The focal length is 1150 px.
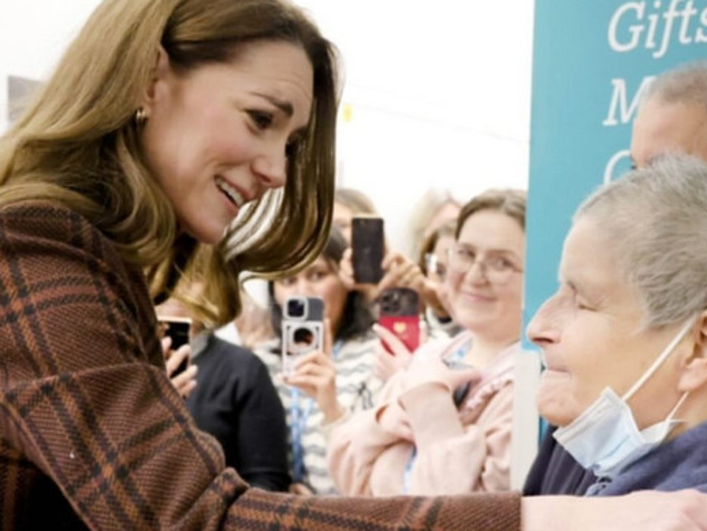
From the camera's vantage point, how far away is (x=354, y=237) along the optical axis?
10.7 ft

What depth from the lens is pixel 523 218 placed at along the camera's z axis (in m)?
2.77

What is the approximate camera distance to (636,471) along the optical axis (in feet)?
4.54

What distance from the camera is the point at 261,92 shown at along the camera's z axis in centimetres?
139

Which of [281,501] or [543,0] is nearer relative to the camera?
[281,501]

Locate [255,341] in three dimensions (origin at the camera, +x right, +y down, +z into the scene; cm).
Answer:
(-31, 24, 356)

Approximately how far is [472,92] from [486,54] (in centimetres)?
21

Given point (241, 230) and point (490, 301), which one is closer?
point (241, 230)

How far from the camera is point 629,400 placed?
54.6 inches

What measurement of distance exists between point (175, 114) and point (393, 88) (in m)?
3.47

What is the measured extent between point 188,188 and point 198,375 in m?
1.74

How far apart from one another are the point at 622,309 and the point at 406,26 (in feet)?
11.3

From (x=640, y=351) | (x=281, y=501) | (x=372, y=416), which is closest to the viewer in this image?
(x=281, y=501)

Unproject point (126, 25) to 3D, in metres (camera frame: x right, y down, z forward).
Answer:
(-0.27, -0.28, 1.36)

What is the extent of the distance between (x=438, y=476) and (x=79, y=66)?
130cm

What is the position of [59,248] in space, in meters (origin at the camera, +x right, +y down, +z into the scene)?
(-0.30, -0.02, 1.17)

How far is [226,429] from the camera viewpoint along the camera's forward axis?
3020 mm

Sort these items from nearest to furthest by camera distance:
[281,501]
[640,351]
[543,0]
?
[281,501] → [640,351] → [543,0]

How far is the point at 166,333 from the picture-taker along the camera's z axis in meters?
2.74

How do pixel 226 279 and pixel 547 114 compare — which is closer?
pixel 226 279

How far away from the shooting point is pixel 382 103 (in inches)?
190

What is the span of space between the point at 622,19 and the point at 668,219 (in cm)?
86

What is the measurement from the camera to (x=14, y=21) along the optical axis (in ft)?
11.6
